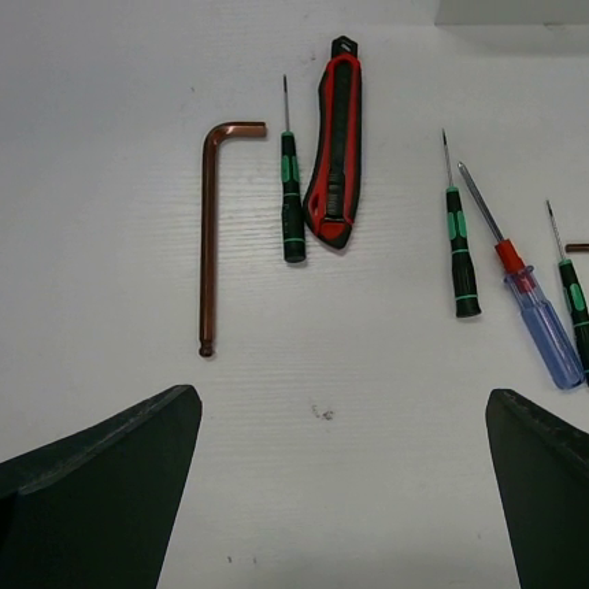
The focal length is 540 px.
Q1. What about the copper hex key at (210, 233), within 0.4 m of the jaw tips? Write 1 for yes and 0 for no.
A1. 1

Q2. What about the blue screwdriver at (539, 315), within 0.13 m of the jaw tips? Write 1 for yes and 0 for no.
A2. 0

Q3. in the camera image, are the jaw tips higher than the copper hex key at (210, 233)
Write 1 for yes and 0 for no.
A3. 0

